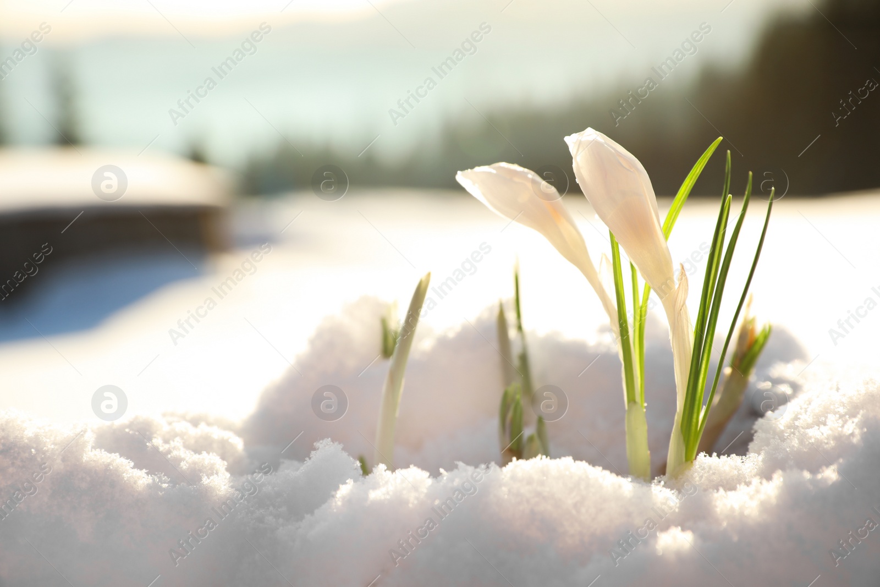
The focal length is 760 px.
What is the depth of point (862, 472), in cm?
16.7
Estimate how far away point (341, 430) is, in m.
0.264
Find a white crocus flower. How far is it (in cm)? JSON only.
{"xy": [639, 239], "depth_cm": 18.9}
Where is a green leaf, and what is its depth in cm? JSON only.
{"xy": [742, 303], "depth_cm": 21.2}
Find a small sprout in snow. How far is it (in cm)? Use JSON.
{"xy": [398, 378], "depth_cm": 23.0}
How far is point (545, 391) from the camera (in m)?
0.275
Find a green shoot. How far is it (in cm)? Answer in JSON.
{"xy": [711, 318], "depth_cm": 21.0}
